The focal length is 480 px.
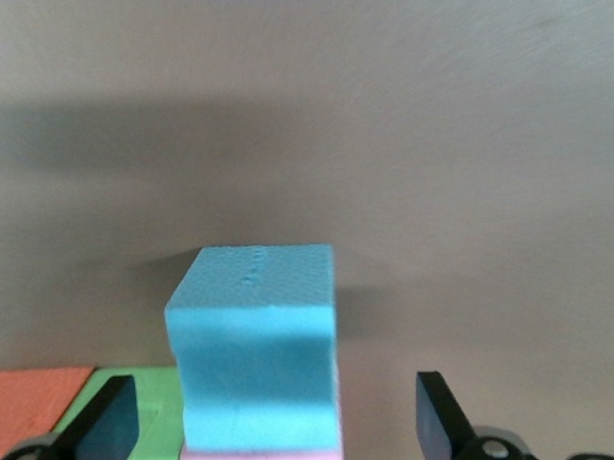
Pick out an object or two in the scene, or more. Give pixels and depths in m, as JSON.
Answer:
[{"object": "light blue block", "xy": [258, 341], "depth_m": 0.160}, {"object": "orange block", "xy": [5, 401], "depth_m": 0.224}, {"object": "green block", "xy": [149, 401], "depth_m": 0.217}]

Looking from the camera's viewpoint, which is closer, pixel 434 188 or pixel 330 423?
pixel 330 423

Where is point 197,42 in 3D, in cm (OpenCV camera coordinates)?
(-4.4, -7.5, 18.7)

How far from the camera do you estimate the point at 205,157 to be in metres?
0.202

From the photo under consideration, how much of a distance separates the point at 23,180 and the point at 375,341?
0.177 meters

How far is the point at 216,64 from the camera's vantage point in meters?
0.189

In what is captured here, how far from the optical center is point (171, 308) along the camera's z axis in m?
0.160

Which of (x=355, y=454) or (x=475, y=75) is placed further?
(x=355, y=454)

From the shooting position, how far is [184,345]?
16.2cm

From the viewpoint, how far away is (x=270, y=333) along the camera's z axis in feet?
0.523

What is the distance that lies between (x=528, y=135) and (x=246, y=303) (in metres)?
0.133

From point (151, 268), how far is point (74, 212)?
42 millimetres

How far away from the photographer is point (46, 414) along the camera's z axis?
0.701 ft

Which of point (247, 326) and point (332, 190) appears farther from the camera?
point (332, 190)

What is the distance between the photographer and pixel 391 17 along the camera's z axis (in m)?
0.180

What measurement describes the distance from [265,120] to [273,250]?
0.184 ft

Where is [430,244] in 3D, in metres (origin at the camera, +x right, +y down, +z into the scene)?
(0.055, 0.006, 0.212)

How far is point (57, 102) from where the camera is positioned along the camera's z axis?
7.79 inches
